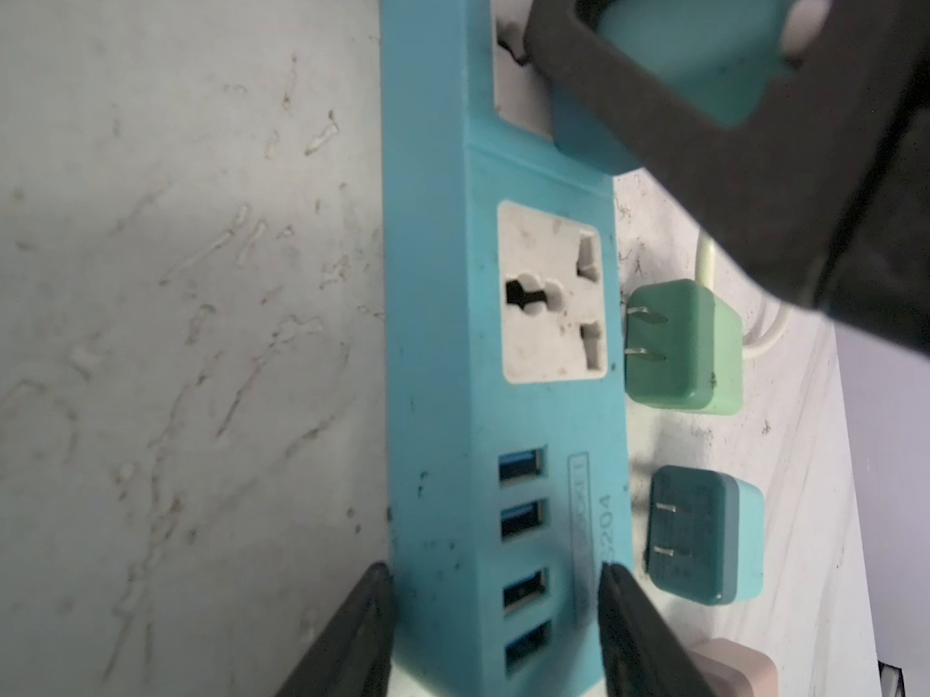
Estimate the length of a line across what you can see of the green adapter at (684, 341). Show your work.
Real span ≈ 4.2 cm
Endpoints: (684, 279), (684, 410)
Span in the image = 410 − 279 = 131 px
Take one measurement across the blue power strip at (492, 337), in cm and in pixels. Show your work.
Real span ≈ 5.6 cm
Endpoints: (386, 341), (621, 334)
Span in the image = √((621 − 386)² + (341 − 334)²) = 235 px
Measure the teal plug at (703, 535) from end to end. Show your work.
Real span ≈ 4.6 cm
Endpoints: (648, 532), (764, 540)
Span in the image = √((764 − 648)² + (540 − 532)²) = 116 px
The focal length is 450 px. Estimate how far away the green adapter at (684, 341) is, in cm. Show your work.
Distance from the camera = focal length × real span ÷ span in the image = 450 × 4.2 ÷ 131 = 14.4 cm
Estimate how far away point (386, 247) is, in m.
0.104
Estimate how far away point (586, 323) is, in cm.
10.7
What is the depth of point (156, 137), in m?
0.078
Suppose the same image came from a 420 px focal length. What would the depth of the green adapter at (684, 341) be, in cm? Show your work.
Distance from the camera = focal length × real span ÷ span in the image = 420 × 4.2 ÷ 131 = 13.5 cm
